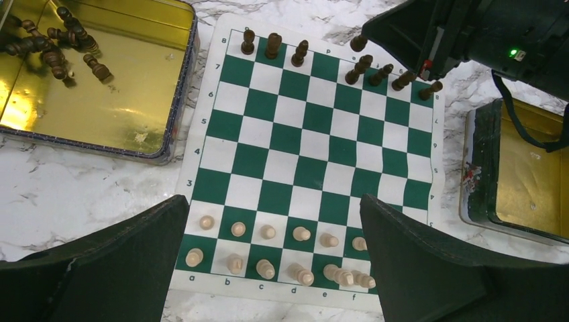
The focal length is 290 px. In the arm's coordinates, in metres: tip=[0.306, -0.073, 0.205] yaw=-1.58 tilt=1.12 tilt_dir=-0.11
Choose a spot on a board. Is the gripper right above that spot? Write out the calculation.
Board: pixel (304, 141)
Spot straight below the gripper: (244, 220)
Offset right in the picture: about 0.071 m
Offset up in the picture: about 0.097 m
Picture right, in the arm's axes = (cos(yaw), sin(yaw)) = (cos(-1.58), sin(-1.58)) = (-0.009, -1.000)
Picture up, in the arm's axes = (-sin(yaw), cos(yaw)) = (1.000, -0.009)
Move = offset right * picture right + offset up * picture up = 0.071 * (-0.009, -1.000) + 0.097 * (1.000, -0.009) = (0.096, -0.072) m
Target = tip + move = (0.306, -0.073) + (0.096, -0.072) = (0.402, -0.145) m
Length of the move = sqrt(0.096^2 + (-0.072)^2) = 0.120 m
Lined up (within 0.02 m)? 0.120 >= 0.02, so no
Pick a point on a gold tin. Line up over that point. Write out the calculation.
Gold tin: pixel (113, 117)
Spot straight below the gripper: (244, 220)
Offset right in the picture: about -0.147 m
Offset up in the picture: about 0.108 m
Picture right, in the arm's axes = (cos(yaw), sin(yaw)) = (cos(-1.58), sin(-1.58)) = (-0.009, -1.000)
Picture up, in the arm's axes = (-sin(yaw), cos(yaw)) = (1.000, -0.009)
Move = offset right * picture right + offset up * picture up = -0.147 * (-0.009, -1.000) + 0.108 * (1.000, -0.009) = (0.109, 0.146) m
Target = tip + move = (0.306, -0.073) + (0.109, 0.146) = (0.415, 0.073) m
Length of the move = sqrt(0.109^2 + 0.146^2) = 0.182 m
Lined up before moving (within 0.02 m)? 0.182 >= 0.02, so no
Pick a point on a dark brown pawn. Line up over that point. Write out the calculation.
Dark brown pawn: pixel (297, 60)
Spot straight below the gripper: (244, 220)
Offset right in the picture: about 0.059 m
Offset up in the picture: about 0.201 m
Picture right, in the arm's axes = (cos(yaw), sin(yaw)) = (cos(-1.58), sin(-1.58)) = (-0.009, -1.000)
Picture up, in the arm's axes = (-sin(yaw), cos(yaw)) = (1.000, -0.009)
Move = offset right * picture right + offset up * picture up = 0.059 * (-0.009, -1.000) + 0.201 * (1.000, -0.009) = (0.200, -0.061) m
Target = tip + move = (0.306, -0.073) + (0.200, -0.061) = (0.506, -0.134) m
Length of the move = sqrt(0.200^2 + (-0.061)^2) = 0.209 m
Lined up before moving (within 0.02 m)? 0.209 >= 0.02, so no
